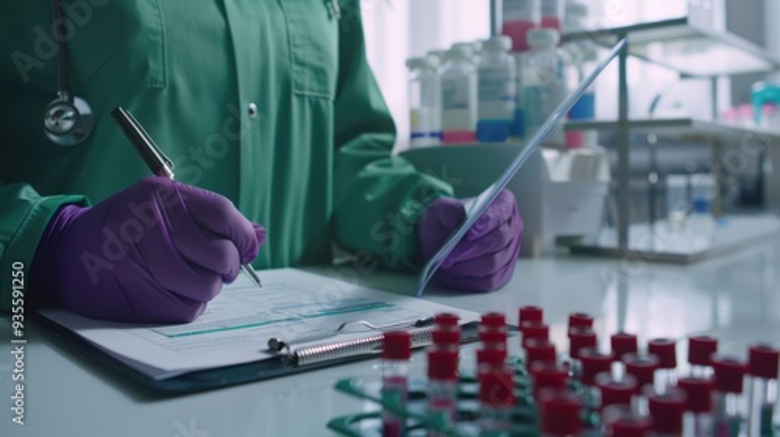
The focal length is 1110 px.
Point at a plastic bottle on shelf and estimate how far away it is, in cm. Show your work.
Location: (543, 83)
Edges: (543, 28), (545, 142)
Apparent size = √((545 - 543)² + (142 - 28)²) = 114 px
True size ≈ 13.4 cm
Depth = focal length × true size / apparent size = 1110 × 13.4 / 114 = 130.5 cm
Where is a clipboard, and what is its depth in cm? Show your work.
Location: (211, 373)
Edges: (33, 317), (476, 339)
Apparent size = √((476 - 33)² + (339 - 317)²) = 444 px
True size ≈ 25.4 cm
Depth = focal length × true size / apparent size = 1110 × 25.4 / 444 = 63.5 cm
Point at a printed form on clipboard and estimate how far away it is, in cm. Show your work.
Location: (255, 322)
Edges: (39, 312), (473, 312)
Apparent size = 473 - 39 = 434 px
True size ≈ 28.5 cm
Depth = focal length × true size / apparent size = 1110 × 28.5 / 434 = 72.9 cm
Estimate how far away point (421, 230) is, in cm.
98.5
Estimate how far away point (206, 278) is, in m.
0.739
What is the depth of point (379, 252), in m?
1.031
